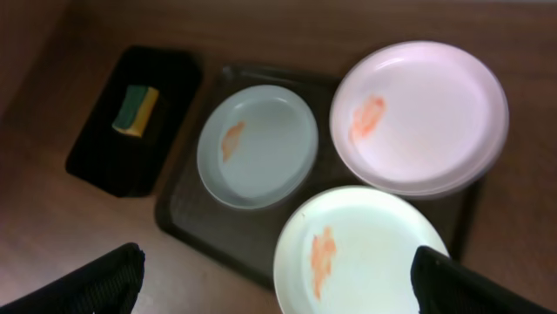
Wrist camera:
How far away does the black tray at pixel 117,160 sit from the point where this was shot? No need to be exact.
The black tray at pixel 117,160 lies at roughly 525 mm from the camera.
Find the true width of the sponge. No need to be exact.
For the sponge, the width is 52 mm.
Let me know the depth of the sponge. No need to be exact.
The sponge has a depth from the camera of 513 mm.
